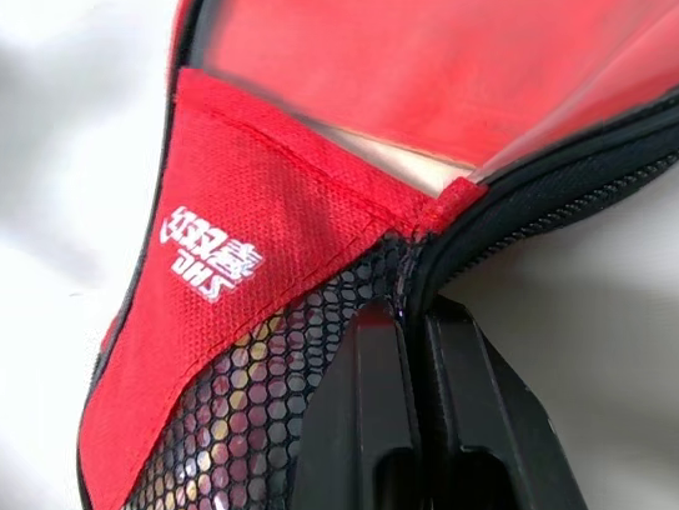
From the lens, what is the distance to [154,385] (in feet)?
0.372

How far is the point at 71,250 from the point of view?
0.208 m

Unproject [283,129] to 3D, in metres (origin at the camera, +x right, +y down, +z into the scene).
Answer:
(-0.014, -0.031, 0.124)

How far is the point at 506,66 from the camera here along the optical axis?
10.5cm

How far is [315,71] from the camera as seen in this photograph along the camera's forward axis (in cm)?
13.1

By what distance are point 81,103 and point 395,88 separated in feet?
0.553

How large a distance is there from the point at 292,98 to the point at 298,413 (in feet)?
0.271

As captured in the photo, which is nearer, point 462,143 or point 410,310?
point 410,310

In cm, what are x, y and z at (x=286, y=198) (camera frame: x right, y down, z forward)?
(-1.2, -1.3, 11.4)

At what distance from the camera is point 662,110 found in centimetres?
7.3

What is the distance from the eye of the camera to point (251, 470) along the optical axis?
9.0cm

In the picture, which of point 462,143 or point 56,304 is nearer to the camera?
point 462,143

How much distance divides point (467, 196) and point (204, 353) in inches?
2.52

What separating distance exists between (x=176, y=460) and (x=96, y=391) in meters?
0.050

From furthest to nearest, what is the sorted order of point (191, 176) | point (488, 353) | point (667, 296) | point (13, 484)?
1. point (13, 484)
2. point (191, 176)
3. point (667, 296)
4. point (488, 353)

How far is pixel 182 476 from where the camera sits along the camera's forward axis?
0.099 metres

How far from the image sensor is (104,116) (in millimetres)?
214

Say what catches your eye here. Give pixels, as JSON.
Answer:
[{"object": "mesh pocket", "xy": [232, 451]}]
